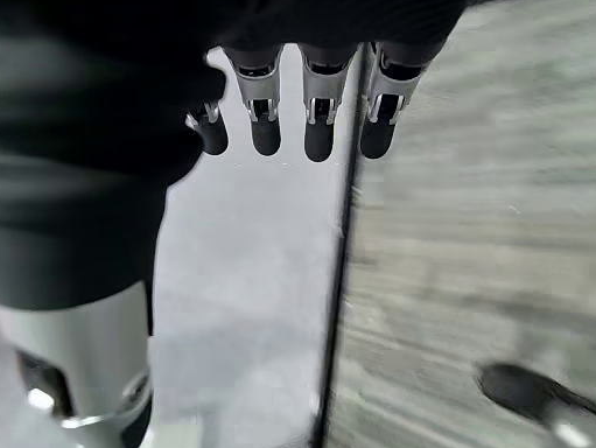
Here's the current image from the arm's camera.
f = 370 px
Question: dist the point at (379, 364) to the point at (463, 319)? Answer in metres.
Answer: approximately 0.188 m

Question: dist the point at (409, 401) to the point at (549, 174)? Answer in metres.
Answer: approximately 0.462 m

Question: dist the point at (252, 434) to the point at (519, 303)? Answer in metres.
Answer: approximately 0.539 m

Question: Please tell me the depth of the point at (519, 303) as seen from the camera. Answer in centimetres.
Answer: approximately 60.1 cm

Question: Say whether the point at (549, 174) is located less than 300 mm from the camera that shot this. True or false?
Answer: false

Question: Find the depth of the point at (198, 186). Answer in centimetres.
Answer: approximately 56.9 cm

